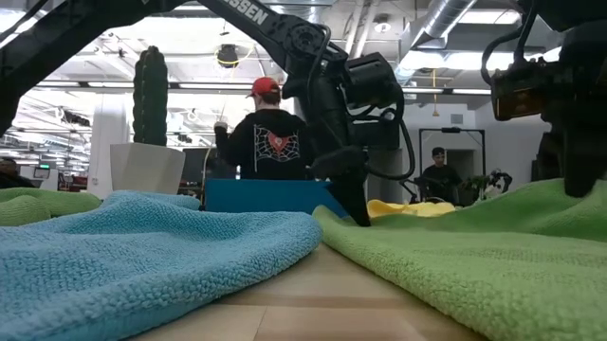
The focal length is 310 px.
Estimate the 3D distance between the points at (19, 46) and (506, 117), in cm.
57.3
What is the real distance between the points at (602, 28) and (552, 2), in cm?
7.8
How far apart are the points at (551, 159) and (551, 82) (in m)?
0.112
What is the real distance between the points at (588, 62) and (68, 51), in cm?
55.7
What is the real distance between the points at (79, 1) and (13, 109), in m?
0.166
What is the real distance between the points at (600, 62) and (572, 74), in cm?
4.1
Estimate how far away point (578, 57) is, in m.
0.223
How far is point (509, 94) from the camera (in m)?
0.301
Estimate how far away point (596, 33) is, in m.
0.218
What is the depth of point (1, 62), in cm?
37.0
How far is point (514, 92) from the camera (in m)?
0.300
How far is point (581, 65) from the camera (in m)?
0.246
